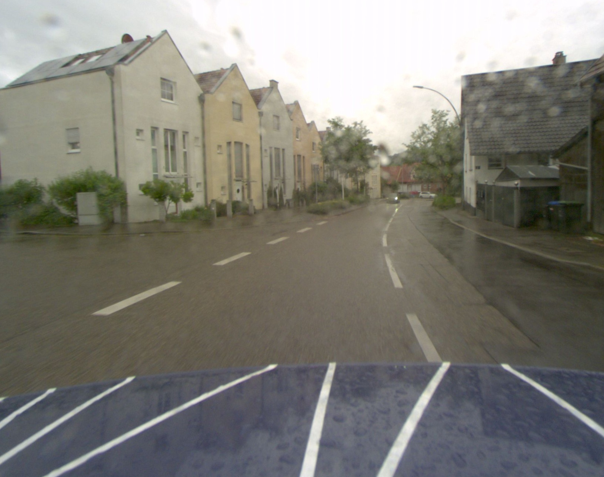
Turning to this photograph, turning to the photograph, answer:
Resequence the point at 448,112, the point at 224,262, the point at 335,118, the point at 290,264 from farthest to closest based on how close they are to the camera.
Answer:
1. the point at 448,112
2. the point at 335,118
3. the point at 224,262
4. the point at 290,264

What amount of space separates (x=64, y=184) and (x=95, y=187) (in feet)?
5.20

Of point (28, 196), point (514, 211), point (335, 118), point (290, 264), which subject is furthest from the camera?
point (335, 118)

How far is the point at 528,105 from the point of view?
58.9 ft

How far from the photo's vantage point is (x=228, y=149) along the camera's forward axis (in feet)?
72.9

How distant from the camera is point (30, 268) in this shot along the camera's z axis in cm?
895

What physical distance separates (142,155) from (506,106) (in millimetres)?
20692

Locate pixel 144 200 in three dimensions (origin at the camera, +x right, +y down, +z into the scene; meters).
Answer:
(-7.77, -2.03, 17.57)

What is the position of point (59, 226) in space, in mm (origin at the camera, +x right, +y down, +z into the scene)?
(-10751, -676, 16283)

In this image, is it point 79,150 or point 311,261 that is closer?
point 311,261

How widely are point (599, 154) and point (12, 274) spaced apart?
16.1 metres

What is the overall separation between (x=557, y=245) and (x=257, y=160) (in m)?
20.0

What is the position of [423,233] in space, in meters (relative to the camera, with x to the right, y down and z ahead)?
(5.05, -0.23, 13.50)

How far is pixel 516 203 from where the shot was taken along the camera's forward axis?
12242 millimetres

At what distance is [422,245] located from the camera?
10.6 metres

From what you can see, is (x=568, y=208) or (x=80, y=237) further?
(x=80, y=237)

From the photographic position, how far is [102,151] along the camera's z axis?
1693 centimetres

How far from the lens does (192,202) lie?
56.7 ft

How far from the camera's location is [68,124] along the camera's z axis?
58.2ft

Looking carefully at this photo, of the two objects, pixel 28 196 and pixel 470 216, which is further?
pixel 470 216

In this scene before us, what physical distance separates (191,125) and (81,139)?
5.33 m

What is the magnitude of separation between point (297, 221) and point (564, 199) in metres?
11.6

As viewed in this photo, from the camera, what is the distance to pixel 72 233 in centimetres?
1417
